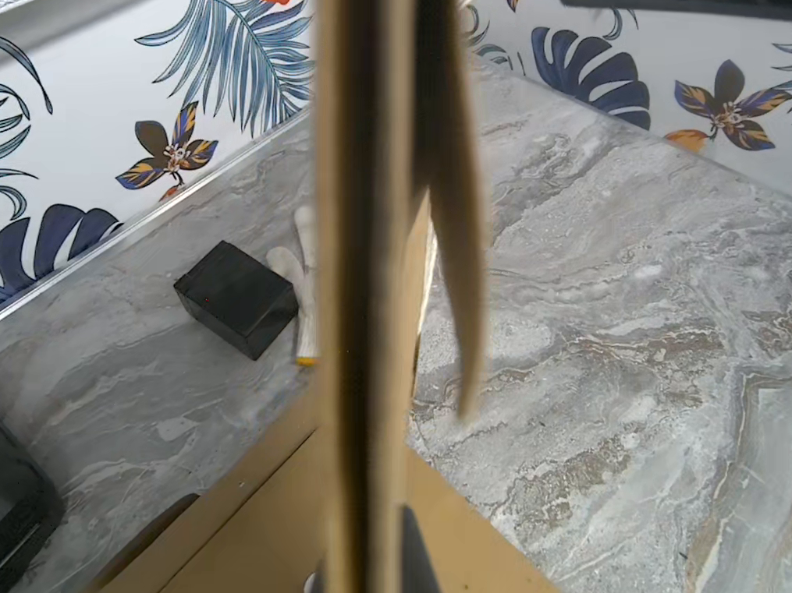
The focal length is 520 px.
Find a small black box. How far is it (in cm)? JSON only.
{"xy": [236, 296], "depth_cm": 51.3}
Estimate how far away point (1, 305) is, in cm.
58.0
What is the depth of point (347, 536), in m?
0.065
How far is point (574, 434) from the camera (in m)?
0.458
